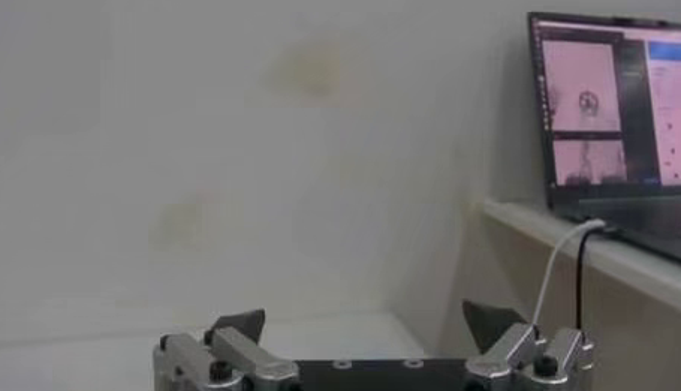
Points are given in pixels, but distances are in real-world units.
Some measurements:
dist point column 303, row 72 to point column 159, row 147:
0.189 meters
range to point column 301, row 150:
0.611 meters
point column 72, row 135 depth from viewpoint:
0.543 meters
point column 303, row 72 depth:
0.593 meters
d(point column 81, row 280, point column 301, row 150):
0.301 meters
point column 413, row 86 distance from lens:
0.631 meters
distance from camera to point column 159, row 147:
0.568 meters
